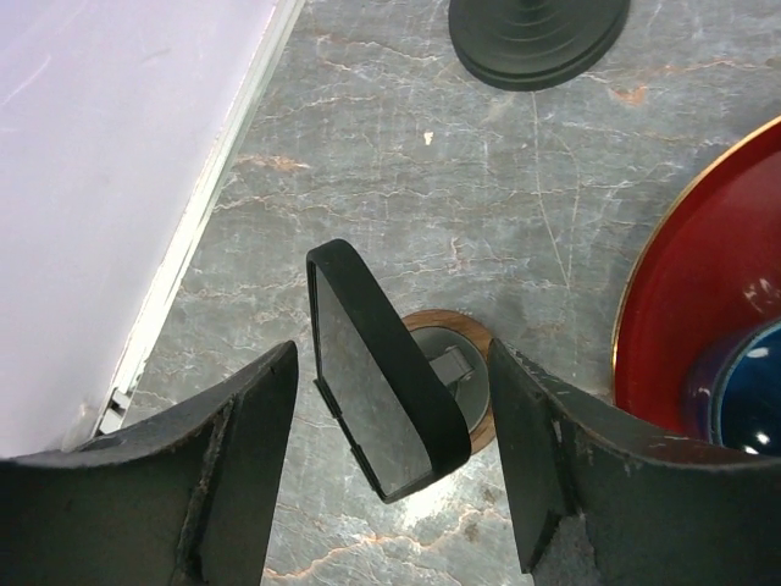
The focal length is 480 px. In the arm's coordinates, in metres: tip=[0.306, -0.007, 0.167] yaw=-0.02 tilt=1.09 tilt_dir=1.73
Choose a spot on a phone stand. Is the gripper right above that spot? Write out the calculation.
Phone stand: pixel (454, 365)
Where the gripper would land: (392, 355)
Offset right in the picture ≈ -0.011 m (measured parallel to the ground, though from here the point appears right of the landing spot)
Offset up in the picture ≈ 0.002 m
Picture right, in the arm's axes = (cos(yaw), sin(yaw)) = (cos(-0.02), sin(-0.02)) = (1.000, -0.020)
Picture up, in the arm's axes = (-sin(yaw), cos(yaw)) = (0.020, 1.000)
Move = offset right × picture right + offset up × picture up = -0.011 × (1.000, -0.020) + 0.002 × (0.020, 1.000) = (-0.011, 0.002) m
Goal = tip + move = (0.306, -0.007) + (-0.011, 0.002) = (0.295, -0.005) m
Length of the move = √((-0.011)² + 0.002²) = 0.011 m
Lined up (within 0.02 m)? 0.011 < 0.02, so yes
